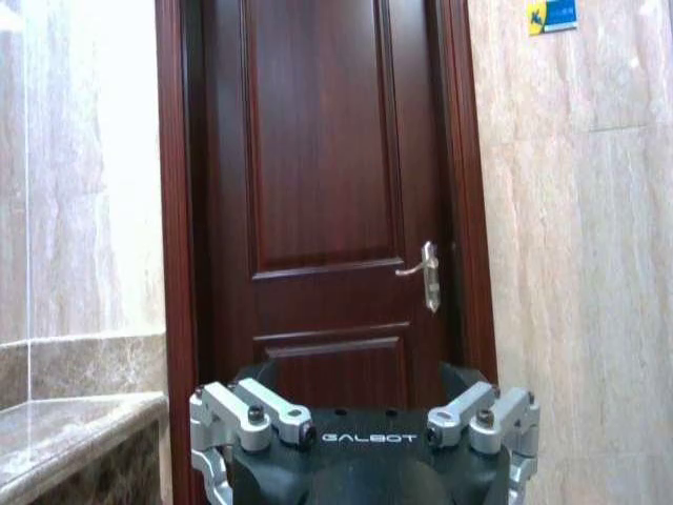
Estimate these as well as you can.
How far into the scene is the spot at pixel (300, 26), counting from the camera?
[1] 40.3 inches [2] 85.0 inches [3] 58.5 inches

[1]

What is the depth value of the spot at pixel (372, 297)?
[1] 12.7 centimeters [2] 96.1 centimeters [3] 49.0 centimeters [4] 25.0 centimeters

[2]

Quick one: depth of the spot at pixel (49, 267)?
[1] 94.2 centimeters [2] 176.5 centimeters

[1]

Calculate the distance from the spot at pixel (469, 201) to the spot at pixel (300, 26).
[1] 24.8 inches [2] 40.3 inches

[1]

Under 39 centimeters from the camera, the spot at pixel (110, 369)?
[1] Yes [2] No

[2]

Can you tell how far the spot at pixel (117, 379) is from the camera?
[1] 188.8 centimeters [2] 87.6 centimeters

[2]

